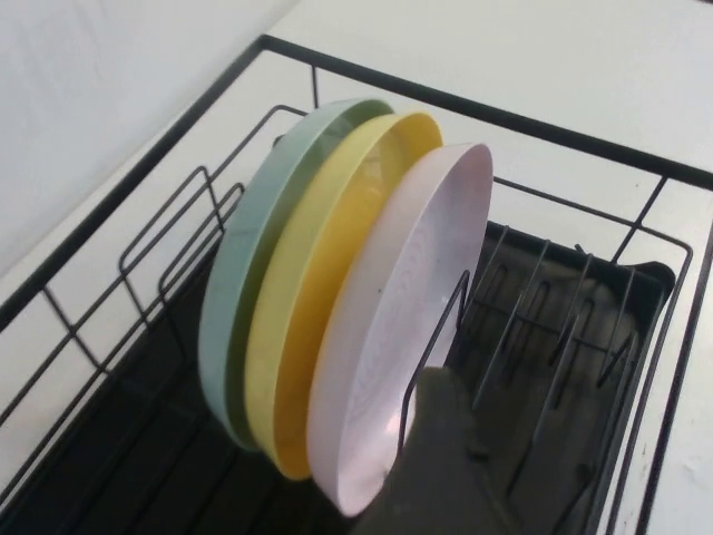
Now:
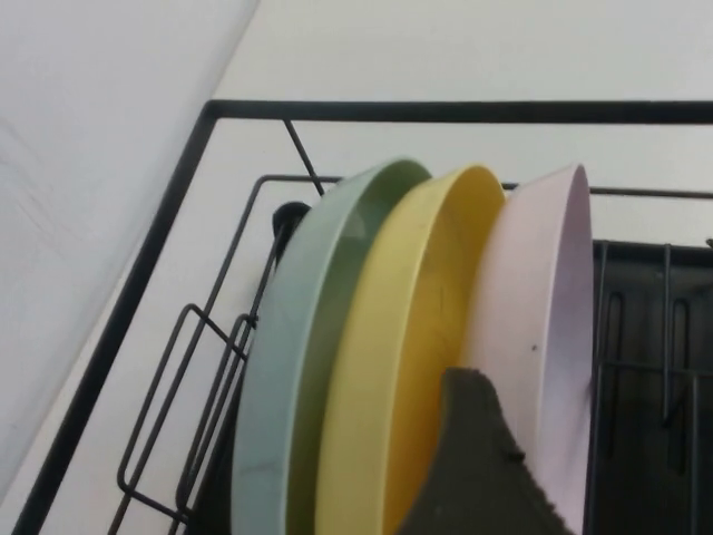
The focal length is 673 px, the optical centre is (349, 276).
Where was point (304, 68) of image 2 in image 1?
[330, 42]
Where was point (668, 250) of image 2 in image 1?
[547, 244]
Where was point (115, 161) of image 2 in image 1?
[162, 60]
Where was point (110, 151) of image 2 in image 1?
[161, 51]
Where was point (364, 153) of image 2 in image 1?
hidden
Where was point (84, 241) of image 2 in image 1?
[120, 113]
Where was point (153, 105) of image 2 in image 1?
[203, 28]
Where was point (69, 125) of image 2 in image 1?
[140, 19]
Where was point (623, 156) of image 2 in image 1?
[543, 178]
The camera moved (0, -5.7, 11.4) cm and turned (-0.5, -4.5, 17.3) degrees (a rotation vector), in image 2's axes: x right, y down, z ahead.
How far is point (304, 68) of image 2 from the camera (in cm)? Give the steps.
Same point in image 1: (330, 42)
Lens distortion: small
Corrected for the turn = (330, 42) rotated by (0.5, 4.5, -17.3) degrees = (312, 45)
Parallax in y = 45 - 68 = -23 px
Pixels from centre = 45 - 276 = -231 px
Depth = (focal length * move down - pixels from centre * move ahead) / parallax = (673 * (-5.7) - (-231) * 11.4) / (-23) = (-3836.1 - (-2633.4)) / (-23) = -1202.7 / (-23) = 52.3 cm
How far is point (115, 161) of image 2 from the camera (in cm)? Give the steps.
Same point in image 1: (162, 60)
Lens distortion: small
Corrected for the turn = (162, 60) rotated by (0.5, 4.5, -17.3) degrees = (162, 115)
Parallax in x = 162 - 115 = 47 px
Pixels from centre = 162 - 349 = -187 px
Depth = (focal length * move right - pixels from centre * move ahead) / parallax = (673 * 0 - (-187) * 11.4) / 47 = (0 - (-2131.8)) / 47 = 2131.8 / 47 = 45.4 cm
